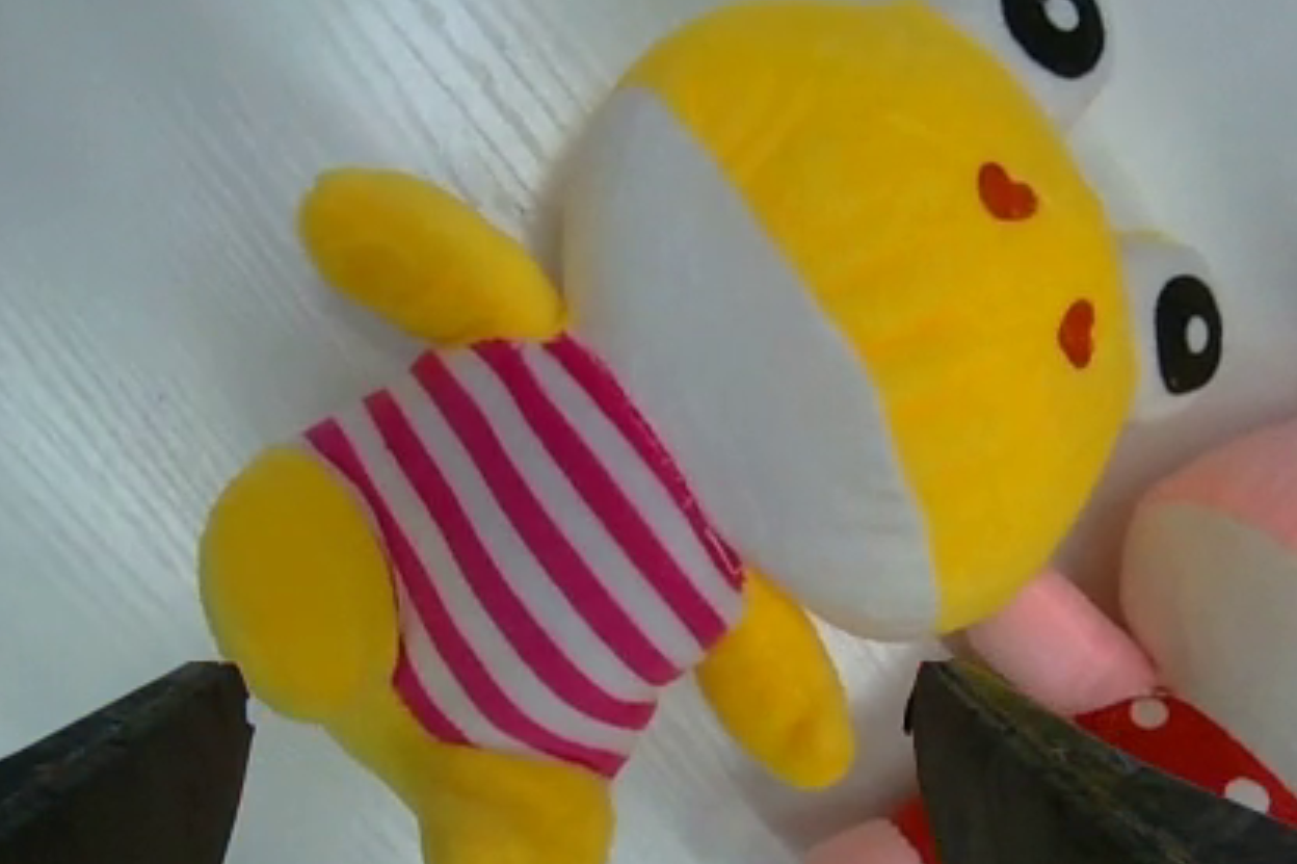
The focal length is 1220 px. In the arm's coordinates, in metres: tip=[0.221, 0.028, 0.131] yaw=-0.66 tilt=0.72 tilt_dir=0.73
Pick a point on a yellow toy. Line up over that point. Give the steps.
Yellow toy: at (827, 378)
Spot straight below the gripper: (538, 591)
Offset right in the image: about 0.044 m
Offset up in the image: about 0.035 m
Image right, in the arm's axes = (cos(yaw), sin(yaw)) = (cos(-0.66), sin(-0.66)) = (0.790, -0.613)
Image up, in the arm's axes = (-sin(yaw), cos(yaw)) = (0.613, 0.790)
Move = offset right * image right + offset up * image up = 0.044 * (0.790, -0.613) + 0.035 * (0.613, 0.790) = (0.056, 0.001) m
Goal = tip + move = (0.221, 0.028) + (0.056, 0.001) = (0.277, 0.029) m
Length of the move = sqrt(0.056^2 + 0.001^2) = 0.056 m
Lined up to begin with (within 0.02 m)? 0.056 >= 0.02, so no
